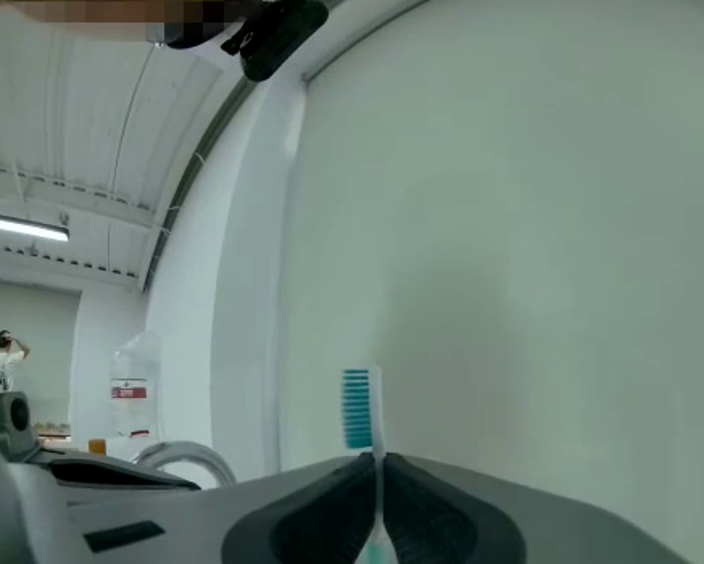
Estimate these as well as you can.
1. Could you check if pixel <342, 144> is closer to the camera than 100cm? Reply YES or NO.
YES.
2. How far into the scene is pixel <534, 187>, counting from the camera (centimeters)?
It's 28.0cm away.
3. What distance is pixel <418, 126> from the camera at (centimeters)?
46.2cm, roughly.
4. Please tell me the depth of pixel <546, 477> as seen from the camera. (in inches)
About 6.4in.
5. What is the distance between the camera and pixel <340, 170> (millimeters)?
The camera is 589mm from pixel <340, 170>.
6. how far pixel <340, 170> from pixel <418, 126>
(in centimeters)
roughly 20.7cm
